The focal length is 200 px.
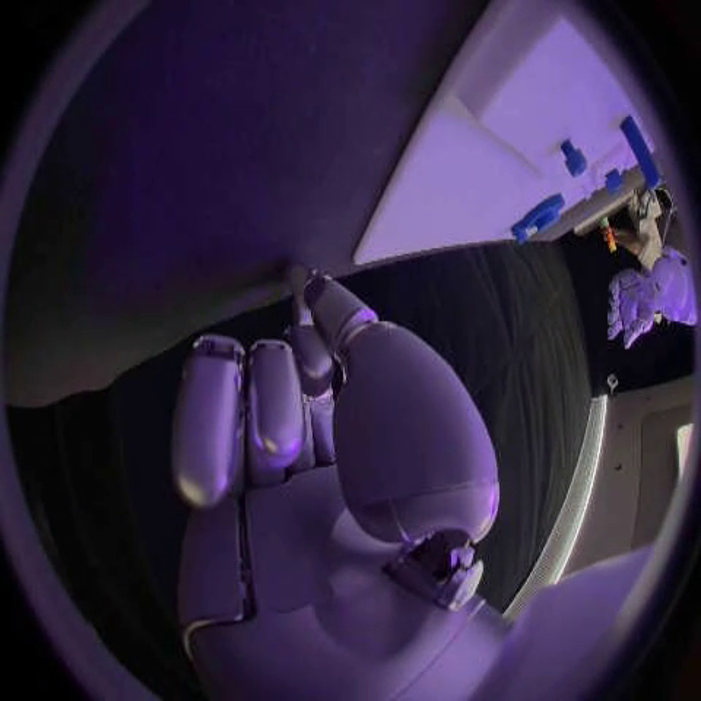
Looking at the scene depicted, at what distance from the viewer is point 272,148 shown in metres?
0.06

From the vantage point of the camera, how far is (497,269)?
33.14 inches

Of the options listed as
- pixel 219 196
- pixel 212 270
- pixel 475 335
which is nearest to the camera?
pixel 219 196

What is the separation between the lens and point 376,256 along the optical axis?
15.6cm

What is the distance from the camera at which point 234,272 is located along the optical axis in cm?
10.6

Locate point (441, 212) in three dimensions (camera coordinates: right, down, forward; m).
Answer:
(0.071, -0.080, 0.121)

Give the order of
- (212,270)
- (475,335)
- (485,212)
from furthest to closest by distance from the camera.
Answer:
1. (475,335)
2. (485,212)
3. (212,270)

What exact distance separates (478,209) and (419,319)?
57.8 cm

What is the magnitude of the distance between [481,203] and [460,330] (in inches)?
27.62

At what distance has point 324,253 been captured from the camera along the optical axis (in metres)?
0.13

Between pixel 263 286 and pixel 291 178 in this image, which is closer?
pixel 291 178

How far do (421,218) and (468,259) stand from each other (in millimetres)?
891

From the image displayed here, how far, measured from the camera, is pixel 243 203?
70 millimetres

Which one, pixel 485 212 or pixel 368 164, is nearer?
pixel 368 164

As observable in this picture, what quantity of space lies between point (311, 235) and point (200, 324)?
10.5cm

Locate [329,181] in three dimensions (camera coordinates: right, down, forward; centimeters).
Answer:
(-0.7, -6.3, 8.0)

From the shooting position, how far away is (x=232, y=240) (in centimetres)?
8.5

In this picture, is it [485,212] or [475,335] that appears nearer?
[485,212]

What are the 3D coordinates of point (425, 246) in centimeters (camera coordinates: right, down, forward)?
(7.5, -7.7, 16.5)

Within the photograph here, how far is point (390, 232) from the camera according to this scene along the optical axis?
0.426 ft

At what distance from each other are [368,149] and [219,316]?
13.7 centimetres

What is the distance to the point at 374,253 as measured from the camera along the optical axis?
0.15m

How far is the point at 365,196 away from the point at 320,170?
0.03 metres
